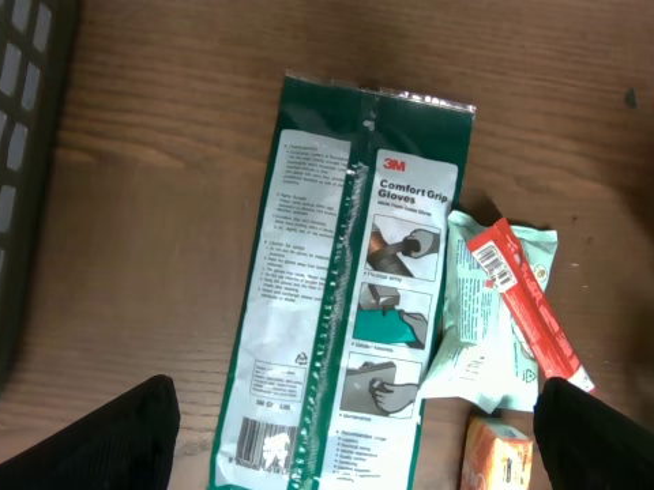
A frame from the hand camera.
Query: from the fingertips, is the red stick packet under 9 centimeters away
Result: Nope.
